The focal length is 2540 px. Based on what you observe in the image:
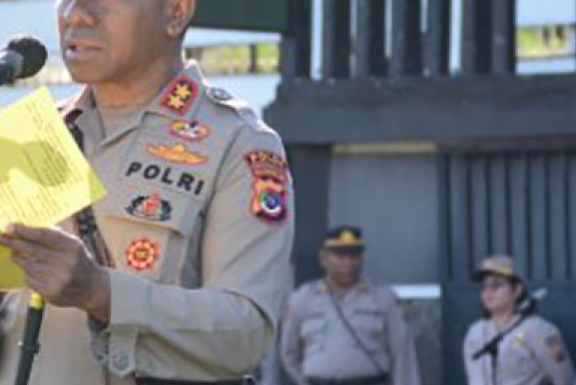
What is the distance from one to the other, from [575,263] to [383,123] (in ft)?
4.15

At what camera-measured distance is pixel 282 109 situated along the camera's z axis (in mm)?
13270

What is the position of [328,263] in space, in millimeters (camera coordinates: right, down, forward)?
(213, 369, 13267)

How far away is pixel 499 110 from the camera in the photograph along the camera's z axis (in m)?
12.8

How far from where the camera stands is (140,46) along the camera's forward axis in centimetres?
546

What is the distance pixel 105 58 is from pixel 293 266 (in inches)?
331

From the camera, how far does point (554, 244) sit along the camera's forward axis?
43.7 ft

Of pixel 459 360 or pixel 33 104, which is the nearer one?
pixel 33 104

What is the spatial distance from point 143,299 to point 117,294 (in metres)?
0.06

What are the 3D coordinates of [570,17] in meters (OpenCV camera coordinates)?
(1.75, -1.08, 15.89)

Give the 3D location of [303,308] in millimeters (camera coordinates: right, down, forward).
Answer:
(84, 606, 13328)

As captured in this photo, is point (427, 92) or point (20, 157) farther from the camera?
point (427, 92)

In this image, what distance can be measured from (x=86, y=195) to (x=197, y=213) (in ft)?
1.52

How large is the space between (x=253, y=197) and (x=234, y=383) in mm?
404

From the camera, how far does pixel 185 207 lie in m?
5.35

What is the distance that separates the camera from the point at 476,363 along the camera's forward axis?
12836 millimetres

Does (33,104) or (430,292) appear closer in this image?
(33,104)

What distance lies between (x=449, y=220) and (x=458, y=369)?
795mm

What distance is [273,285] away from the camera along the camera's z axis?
5380mm

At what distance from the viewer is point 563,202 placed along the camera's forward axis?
522 inches

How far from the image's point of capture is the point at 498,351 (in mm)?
12732
